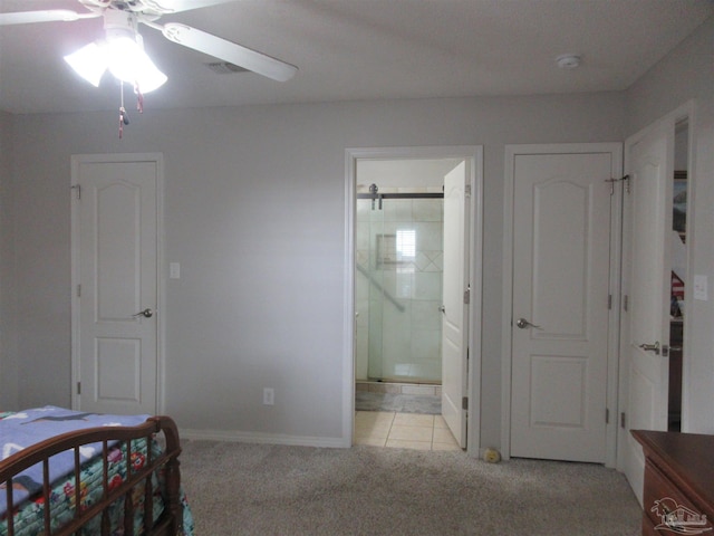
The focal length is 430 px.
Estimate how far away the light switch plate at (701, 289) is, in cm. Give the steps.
Opposite edges: (700, 274), (701, 300)
Real size: about 10.9 cm
Size in pixels = sqrt((701 - 700)^2 + (300 - 274)^2) = 26 px
Distance = focal length * real size / size in pixels = 430 * 10.9 / 26 = 180.3 cm
